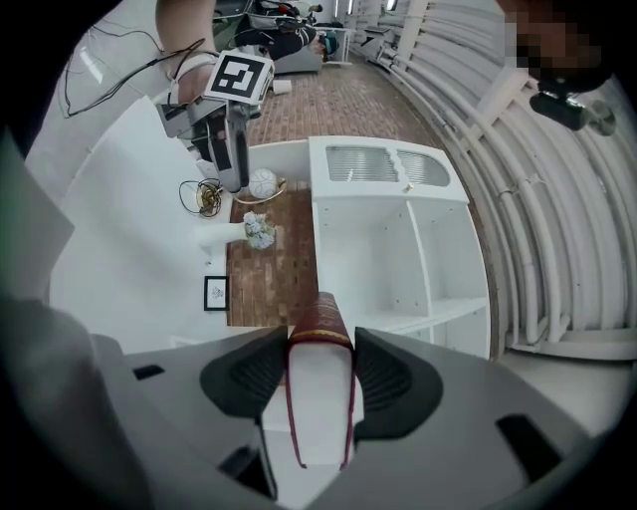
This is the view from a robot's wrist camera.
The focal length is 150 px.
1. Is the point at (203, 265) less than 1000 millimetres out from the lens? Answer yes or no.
Yes.
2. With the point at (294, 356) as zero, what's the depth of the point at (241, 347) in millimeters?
Approx. -27 millimetres.
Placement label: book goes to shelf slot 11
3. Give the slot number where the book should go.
The book should go in slot 11.
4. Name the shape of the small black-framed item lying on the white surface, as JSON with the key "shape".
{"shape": "square"}
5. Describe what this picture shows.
A gripper holds a red-covered book near a white cabinet with open compartments, while another gripper with a black-and-white marker reaches in from the upper left over a brick-patterned floor.
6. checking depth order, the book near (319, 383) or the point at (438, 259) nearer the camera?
The book near (319, 383).
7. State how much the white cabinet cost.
Can't tell from the photo.
